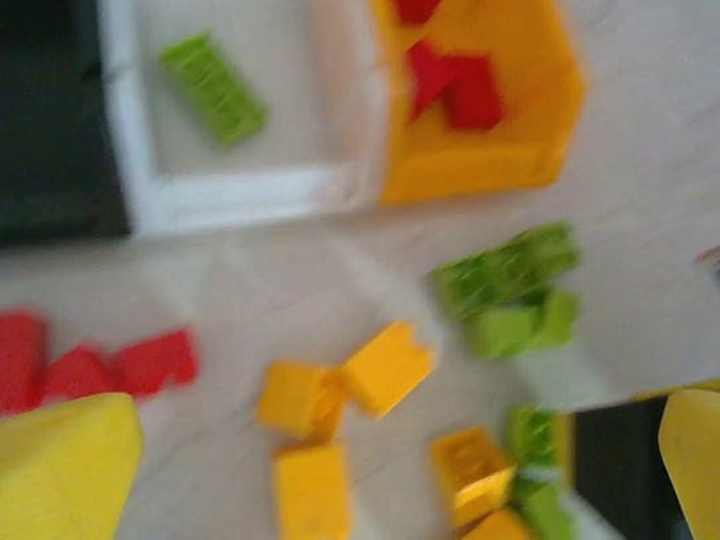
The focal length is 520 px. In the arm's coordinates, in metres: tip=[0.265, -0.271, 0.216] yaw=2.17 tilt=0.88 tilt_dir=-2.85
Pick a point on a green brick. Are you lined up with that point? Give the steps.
Green brick: at (195, 63)
Spot straight below the gripper: (268, 422)
Error right in the picture ≈ -0.057 m
Error up in the picture ≈ 0.191 m
Picture right, in the arm's axes = (cos(yaw), sin(yaw)) = (cos(2.17), sin(2.17)) = (-0.564, 0.826)
Picture up, in the arm's axes = (-sin(yaw), cos(yaw)) = (-0.826, -0.564)
Move = error right × picture right + error up × picture up = -0.057 × (-0.564, 0.826) + 0.191 × (-0.826, -0.564) = (-0.126, -0.155) m
Goal = tip + move = (0.265, -0.271) + (-0.126, -0.155) = (0.139, -0.426) m
Distance to move = √((-0.126)² + (-0.155)²) = 0.200 m
Lined up (within 0.02 m)? 0.200 ≥ 0.02, so no
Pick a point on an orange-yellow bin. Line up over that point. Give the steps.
Orange-yellow bin: at (499, 9)
Spot straight below the gripper: (268, 422)
Error right in the picture ≈ 0.124 m
Error up in the picture ≈ 0.257 m
Picture right, in the arm's axes = (cos(yaw), sin(yaw)) = (cos(2.17), sin(2.17)) = (-0.564, 0.826)
Picture up, in the arm's axes = (-sin(yaw), cos(yaw)) = (-0.826, -0.564)
Move = error right × picture right + error up × picture up = 0.124 × (-0.564, 0.826) + 0.257 × (-0.826, -0.564) = (-0.282, -0.043) m
Goal = tip + move = (0.265, -0.271) + (-0.282, -0.043) = (-0.017, -0.314) m
Distance to move = √((-0.282)² + (-0.043)²) = 0.285 m
Lined up before the move (within 0.02 m)? 0.285 ≥ 0.02, so no
